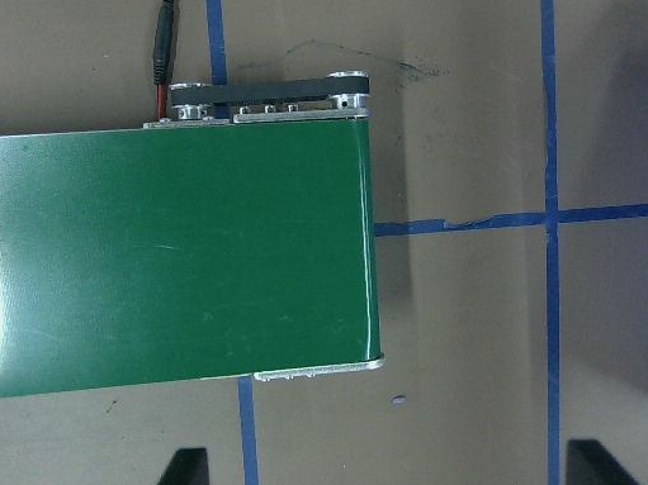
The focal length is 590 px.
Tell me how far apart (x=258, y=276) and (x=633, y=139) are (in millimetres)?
304

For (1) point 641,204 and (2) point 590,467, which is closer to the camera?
(2) point 590,467

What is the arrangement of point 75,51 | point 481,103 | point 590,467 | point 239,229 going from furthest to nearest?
1. point 481,103
2. point 75,51
3. point 239,229
4. point 590,467

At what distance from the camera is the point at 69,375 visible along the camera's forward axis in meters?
0.349

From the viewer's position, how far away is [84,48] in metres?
0.393

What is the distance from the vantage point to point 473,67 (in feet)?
1.374

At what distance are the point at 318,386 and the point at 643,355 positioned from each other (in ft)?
0.853

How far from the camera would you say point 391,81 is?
415 millimetres

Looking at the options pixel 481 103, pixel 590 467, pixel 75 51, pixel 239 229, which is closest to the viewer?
pixel 590 467

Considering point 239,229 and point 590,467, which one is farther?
point 239,229

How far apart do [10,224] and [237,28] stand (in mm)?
191

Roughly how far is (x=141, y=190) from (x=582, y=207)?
31.8 cm

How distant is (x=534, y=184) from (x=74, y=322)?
328 mm

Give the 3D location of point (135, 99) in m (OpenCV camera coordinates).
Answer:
(-0.128, -0.097, 0.400)

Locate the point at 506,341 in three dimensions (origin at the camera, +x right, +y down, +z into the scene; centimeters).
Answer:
(14.0, 7.6, 44.7)

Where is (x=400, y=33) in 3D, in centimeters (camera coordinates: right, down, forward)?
(5.4, -14.8, 41.1)

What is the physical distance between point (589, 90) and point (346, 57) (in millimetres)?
183

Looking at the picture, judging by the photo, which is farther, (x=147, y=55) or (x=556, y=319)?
(x=556, y=319)

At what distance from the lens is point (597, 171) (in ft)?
1.435

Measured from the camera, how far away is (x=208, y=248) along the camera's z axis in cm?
35.0

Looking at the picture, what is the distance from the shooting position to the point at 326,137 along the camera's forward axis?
348 mm

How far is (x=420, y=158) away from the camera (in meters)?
0.424

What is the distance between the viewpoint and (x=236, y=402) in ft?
1.421
